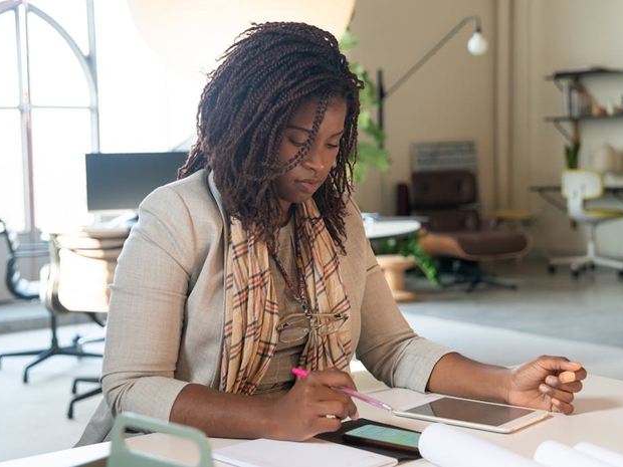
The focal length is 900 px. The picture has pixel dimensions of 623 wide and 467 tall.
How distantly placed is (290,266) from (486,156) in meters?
8.46

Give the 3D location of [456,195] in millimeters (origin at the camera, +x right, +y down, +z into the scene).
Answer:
(1432, -377, 8851)

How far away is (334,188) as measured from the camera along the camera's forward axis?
1730mm

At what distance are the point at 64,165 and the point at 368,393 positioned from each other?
600 centimetres

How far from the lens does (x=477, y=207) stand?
31.4 feet

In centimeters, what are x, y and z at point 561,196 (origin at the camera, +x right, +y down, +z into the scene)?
(265, -39, 954)

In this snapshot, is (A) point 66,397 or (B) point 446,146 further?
(B) point 446,146

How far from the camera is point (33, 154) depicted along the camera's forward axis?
697cm

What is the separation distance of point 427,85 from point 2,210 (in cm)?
443

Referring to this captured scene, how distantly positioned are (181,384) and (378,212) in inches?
296

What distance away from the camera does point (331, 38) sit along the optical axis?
5.22 ft

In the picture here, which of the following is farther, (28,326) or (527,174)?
(527,174)

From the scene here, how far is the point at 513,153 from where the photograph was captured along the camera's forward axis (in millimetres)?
9898

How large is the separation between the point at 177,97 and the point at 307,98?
6.19 meters

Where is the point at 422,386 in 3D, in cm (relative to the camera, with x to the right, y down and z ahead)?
(20, 28, 162)

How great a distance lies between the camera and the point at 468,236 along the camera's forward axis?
7.73m

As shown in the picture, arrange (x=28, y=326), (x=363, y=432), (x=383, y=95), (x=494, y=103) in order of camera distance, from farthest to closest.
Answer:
(x=494, y=103)
(x=383, y=95)
(x=28, y=326)
(x=363, y=432)

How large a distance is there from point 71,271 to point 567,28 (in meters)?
6.77

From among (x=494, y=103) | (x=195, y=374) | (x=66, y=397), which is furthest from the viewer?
(x=494, y=103)

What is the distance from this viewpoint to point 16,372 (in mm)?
4991

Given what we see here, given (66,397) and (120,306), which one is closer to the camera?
(120,306)

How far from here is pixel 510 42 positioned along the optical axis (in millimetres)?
9796

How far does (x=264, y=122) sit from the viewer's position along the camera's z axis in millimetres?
1483
